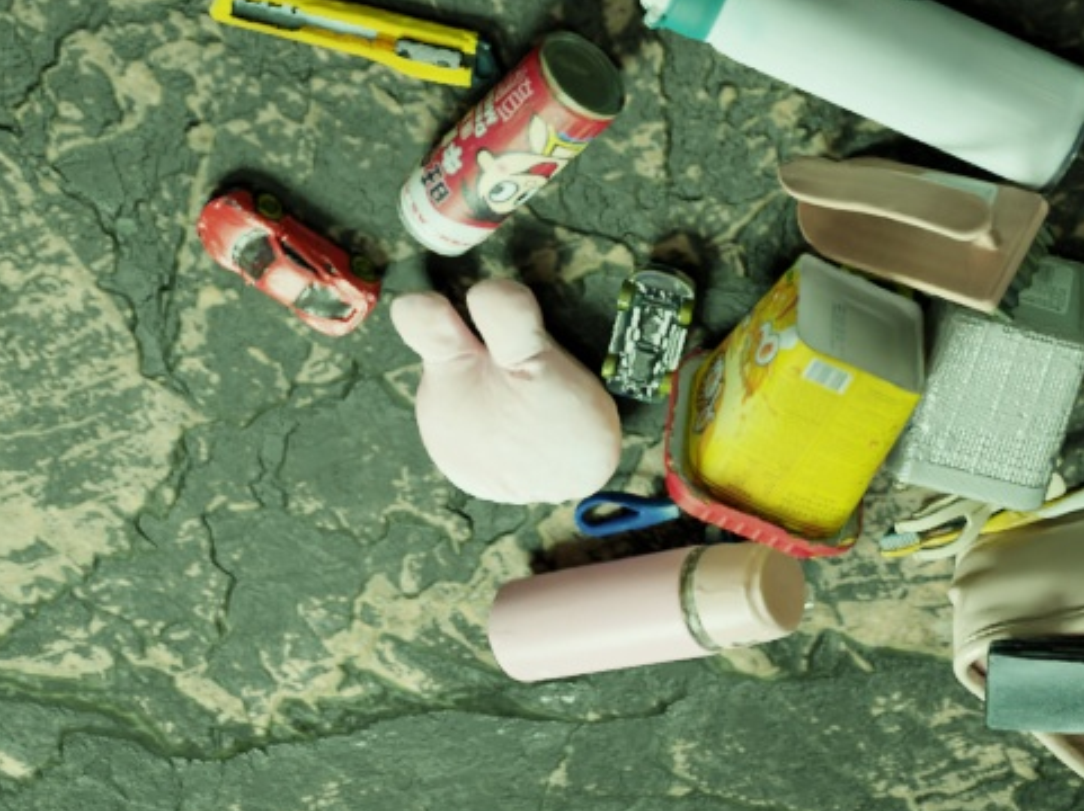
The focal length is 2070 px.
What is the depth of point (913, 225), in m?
1.008
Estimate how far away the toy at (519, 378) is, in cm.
117.7
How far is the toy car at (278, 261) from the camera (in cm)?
115.0
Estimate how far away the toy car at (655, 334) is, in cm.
114.8
